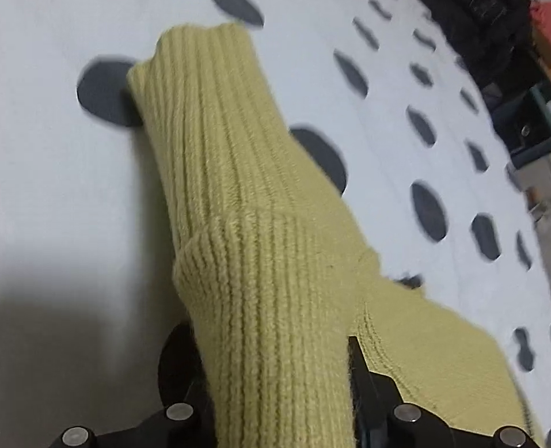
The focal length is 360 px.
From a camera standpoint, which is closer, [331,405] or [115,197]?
[331,405]

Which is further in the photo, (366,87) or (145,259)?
(366,87)

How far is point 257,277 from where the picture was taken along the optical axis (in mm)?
90

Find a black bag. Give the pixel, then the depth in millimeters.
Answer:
(479, 10), 1110 millimeters

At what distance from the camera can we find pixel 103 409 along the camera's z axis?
4.71 inches

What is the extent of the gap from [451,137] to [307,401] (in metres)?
0.514

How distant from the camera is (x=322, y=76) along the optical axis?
323mm

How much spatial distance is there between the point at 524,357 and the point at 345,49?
45.6 centimetres

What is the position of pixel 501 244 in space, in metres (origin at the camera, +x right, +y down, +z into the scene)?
(0.314, 0.023, 0.424)

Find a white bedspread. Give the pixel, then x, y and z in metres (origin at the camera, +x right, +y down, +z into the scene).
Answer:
(12, 188), at (-0.124, -0.019, 0.133)

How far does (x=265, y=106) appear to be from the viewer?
0.483ft

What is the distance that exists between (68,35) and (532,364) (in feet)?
1.983

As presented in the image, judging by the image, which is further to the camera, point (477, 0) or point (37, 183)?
point (477, 0)

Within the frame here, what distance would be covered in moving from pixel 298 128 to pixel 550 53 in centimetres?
171.9

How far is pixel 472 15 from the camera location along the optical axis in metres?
1.138

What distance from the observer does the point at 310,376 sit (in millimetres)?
77

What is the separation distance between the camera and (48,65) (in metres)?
0.167

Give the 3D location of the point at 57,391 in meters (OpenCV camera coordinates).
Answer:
(-0.089, 0.065, 0.111)

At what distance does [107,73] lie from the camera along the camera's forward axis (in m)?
0.190
